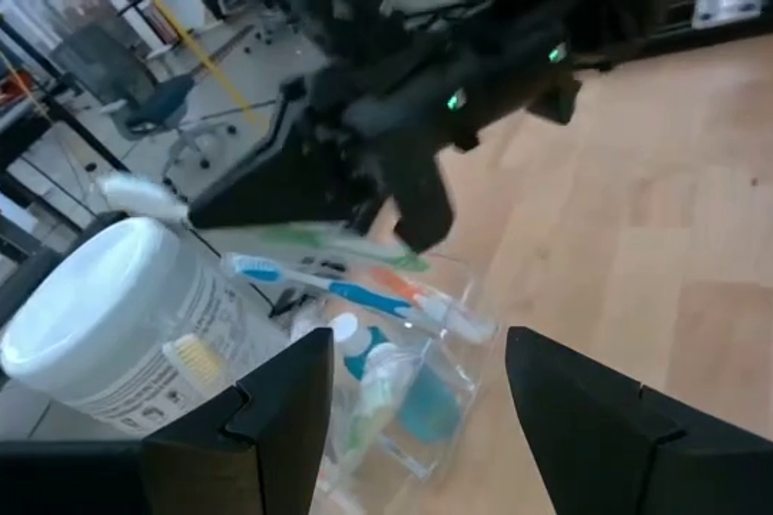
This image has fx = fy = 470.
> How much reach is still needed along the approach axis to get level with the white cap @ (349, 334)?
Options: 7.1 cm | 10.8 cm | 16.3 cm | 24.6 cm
16.3 cm
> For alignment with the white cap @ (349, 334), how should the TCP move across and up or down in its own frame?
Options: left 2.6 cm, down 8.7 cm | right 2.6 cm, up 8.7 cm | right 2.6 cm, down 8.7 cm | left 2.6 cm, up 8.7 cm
left 2.6 cm, down 8.7 cm
